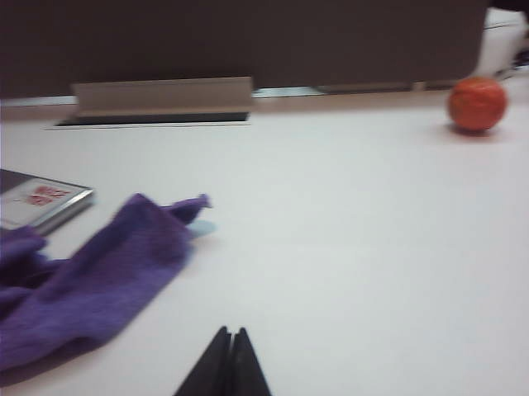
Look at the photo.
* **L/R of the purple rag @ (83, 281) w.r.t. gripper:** left
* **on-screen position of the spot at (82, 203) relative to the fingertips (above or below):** above
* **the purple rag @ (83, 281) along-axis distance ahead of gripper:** 0.157 m
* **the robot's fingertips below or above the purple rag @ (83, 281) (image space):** below
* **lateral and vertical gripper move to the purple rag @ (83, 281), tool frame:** left by 0.143 m, down by 0.134 m
